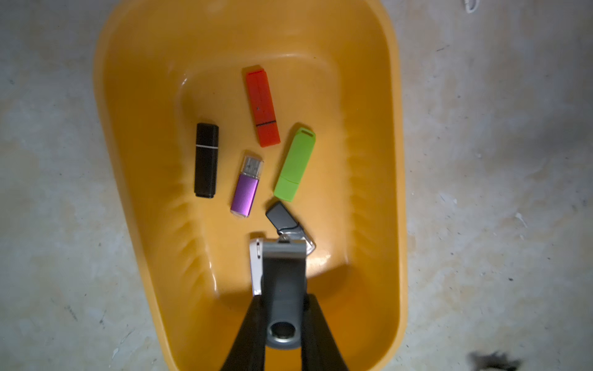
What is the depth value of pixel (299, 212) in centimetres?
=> 19.2 cm
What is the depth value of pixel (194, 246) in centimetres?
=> 18.2 cm
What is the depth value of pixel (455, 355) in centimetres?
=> 22.9 cm
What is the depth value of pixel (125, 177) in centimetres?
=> 12.4 cm
